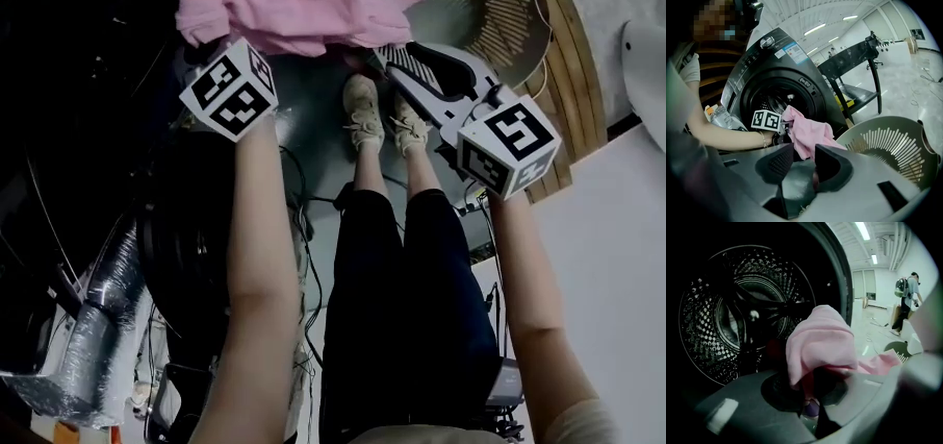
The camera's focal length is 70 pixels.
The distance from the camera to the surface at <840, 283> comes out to 11.5 centimetres.
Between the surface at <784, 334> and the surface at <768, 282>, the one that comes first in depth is the surface at <768, 282>.
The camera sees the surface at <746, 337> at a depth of 35.0 centimetres.
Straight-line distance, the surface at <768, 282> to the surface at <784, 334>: 41.0 centimetres.
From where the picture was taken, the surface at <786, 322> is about 52.0 centimetres away.
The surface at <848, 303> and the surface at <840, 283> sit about 8.3 centimetres from each other.
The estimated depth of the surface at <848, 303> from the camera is 17.1 centimetres.
